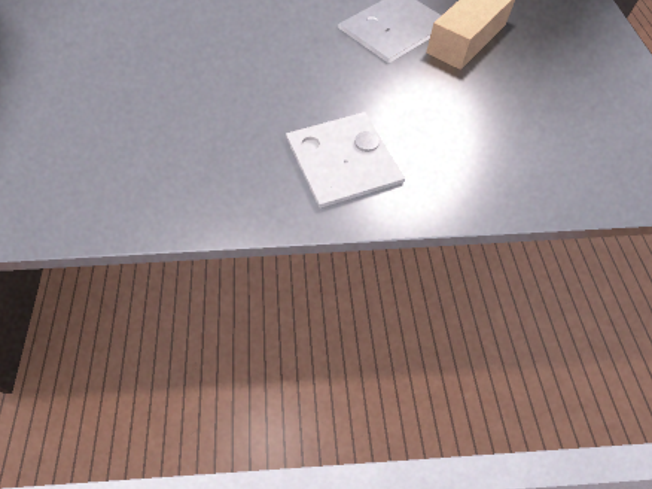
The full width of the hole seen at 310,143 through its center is 3.2 cm.
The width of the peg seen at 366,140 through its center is 4.2 cm.
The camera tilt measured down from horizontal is 59°.
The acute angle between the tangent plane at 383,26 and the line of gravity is 89°.
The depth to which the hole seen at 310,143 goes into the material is 0.8 cm.
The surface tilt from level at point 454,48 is 90°.
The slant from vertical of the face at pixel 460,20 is 90°.
